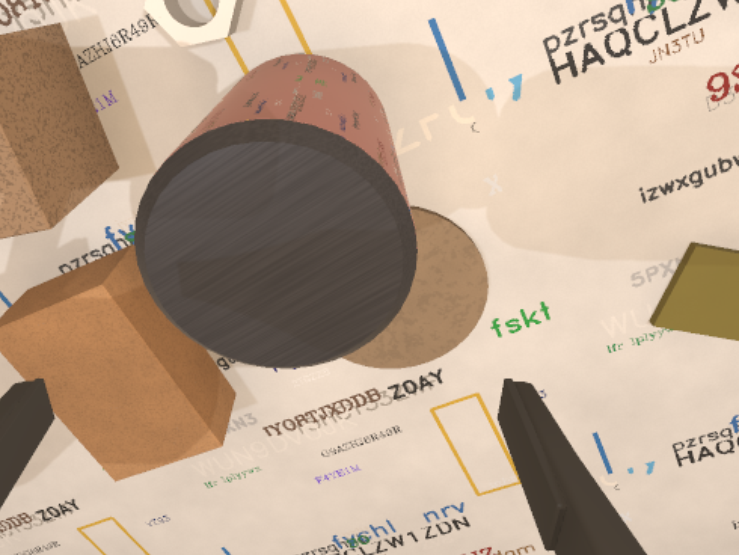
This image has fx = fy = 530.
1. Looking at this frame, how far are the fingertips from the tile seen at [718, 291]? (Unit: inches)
10.0in
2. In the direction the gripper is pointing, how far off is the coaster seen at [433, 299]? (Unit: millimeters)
146mm
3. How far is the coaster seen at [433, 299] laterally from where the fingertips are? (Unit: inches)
right by 2.4in
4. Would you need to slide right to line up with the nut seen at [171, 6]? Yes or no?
no
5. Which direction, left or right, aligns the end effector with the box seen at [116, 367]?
left
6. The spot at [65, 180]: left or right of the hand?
left
